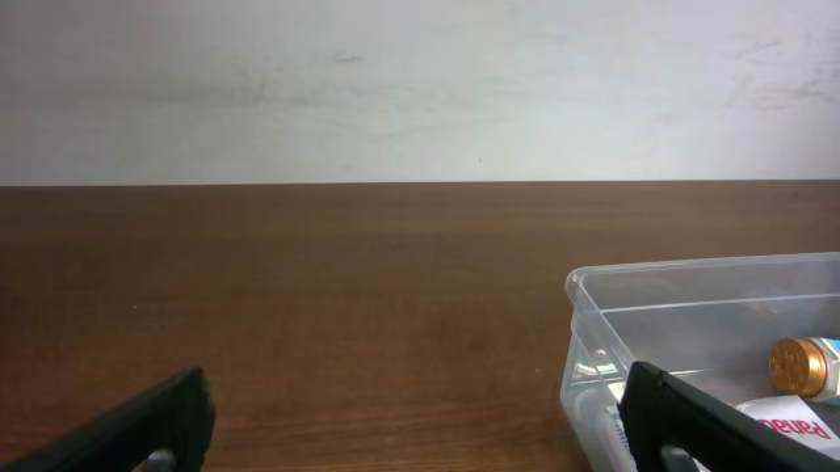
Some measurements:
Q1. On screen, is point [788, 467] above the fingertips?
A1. No.

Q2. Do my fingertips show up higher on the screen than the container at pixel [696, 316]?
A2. No.

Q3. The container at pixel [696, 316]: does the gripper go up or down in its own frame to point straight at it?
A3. Go down.

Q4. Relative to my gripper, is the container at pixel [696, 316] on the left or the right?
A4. That's right.

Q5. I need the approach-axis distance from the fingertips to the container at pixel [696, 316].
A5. Still 0.167 m.

